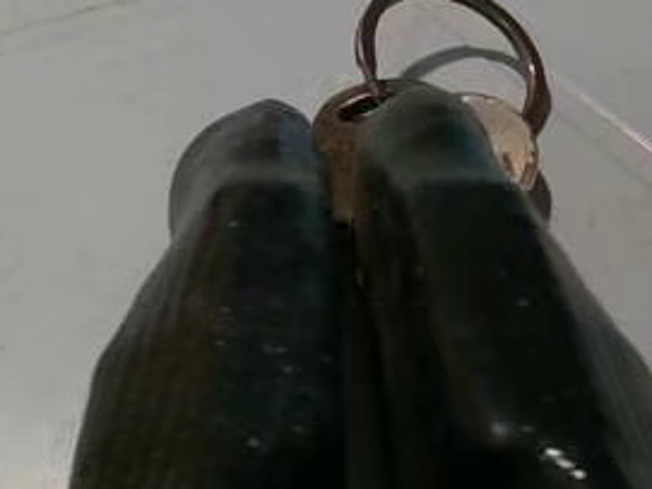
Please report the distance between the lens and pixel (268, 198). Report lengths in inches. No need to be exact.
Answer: approximately 3 in
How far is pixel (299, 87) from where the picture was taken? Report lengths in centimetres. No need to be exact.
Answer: approximately 13 cm
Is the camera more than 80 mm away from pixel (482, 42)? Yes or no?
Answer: yes
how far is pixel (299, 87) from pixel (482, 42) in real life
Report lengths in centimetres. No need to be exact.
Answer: approximately 3 cm
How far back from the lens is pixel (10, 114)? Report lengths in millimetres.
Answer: approximately 129 mm
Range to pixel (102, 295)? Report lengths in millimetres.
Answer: approximately 110 mm
